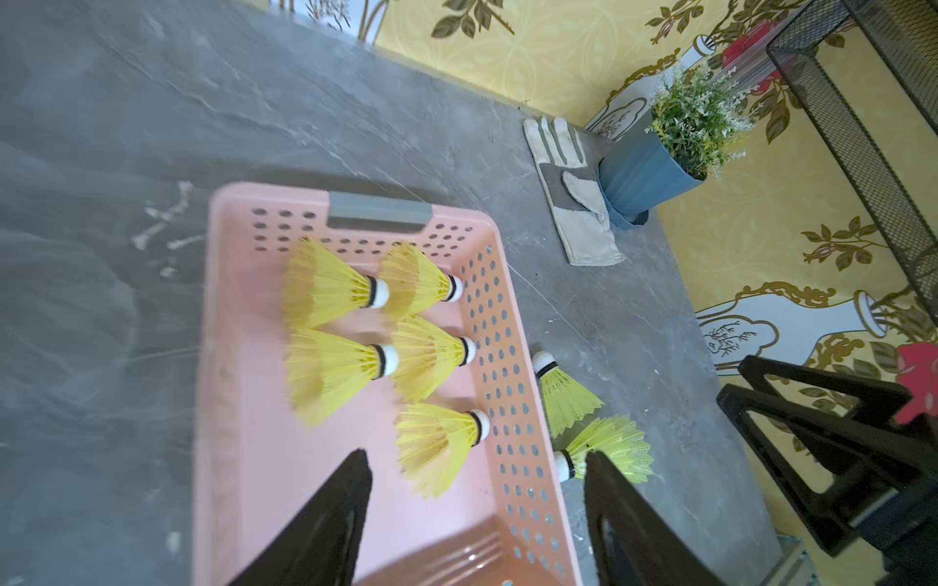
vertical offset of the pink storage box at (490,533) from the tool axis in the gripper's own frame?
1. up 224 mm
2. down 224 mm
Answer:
2
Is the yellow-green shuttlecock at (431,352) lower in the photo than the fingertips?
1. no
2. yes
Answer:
1
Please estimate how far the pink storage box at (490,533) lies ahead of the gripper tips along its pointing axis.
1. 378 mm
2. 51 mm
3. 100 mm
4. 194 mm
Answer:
3
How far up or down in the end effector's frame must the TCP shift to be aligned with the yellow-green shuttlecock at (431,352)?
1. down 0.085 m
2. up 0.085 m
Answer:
1
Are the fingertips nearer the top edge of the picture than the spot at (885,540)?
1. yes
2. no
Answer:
1
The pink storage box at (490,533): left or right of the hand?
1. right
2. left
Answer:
1
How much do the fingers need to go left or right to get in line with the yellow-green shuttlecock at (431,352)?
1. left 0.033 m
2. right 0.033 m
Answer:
1
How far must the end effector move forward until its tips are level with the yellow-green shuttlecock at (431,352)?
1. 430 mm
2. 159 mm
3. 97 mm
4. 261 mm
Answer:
2
